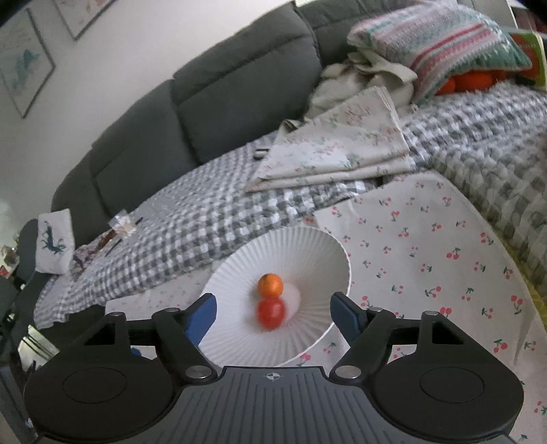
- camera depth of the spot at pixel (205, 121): 0.848 meters.
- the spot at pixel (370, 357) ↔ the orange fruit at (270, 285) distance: 0.261 meters.
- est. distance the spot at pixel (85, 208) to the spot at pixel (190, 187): 0.800 meters.
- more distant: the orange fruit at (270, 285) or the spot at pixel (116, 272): The spot at pixel (116, 272).
